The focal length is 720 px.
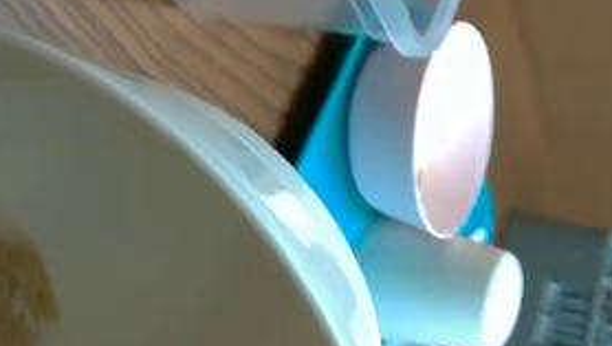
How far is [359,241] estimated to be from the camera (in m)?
0.408

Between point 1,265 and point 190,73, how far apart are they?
0.149 m

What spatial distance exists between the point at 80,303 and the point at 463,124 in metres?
0.325

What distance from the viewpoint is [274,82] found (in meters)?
0.325

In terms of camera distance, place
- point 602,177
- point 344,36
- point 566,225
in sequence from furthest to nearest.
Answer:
point 602,177 > point 566,225 > point 344,36

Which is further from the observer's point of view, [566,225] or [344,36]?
[566,225]

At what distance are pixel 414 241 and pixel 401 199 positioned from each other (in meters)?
0.047

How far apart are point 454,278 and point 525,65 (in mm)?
342

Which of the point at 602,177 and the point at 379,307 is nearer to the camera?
the point at 379,307

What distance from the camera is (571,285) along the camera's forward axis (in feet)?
2.085

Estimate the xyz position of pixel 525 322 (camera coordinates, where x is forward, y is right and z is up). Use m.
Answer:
(0.637, 0.202, -0.138)

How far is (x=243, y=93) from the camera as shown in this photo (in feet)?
1.008

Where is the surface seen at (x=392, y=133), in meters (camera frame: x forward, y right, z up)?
(0.354, 0.044, 0.019)

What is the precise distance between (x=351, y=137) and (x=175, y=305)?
244 mm

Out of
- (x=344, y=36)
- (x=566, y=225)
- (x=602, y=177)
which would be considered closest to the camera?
(x=344, y=36)

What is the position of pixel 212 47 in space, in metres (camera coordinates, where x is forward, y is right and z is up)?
(0.288, -0.036, 0.049)

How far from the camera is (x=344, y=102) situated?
0.368 m

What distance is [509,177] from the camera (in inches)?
25.82

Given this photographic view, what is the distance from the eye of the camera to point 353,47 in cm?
37.9

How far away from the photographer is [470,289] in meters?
0.375

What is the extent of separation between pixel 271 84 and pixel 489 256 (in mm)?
155

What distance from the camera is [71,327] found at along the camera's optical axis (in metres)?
0.145
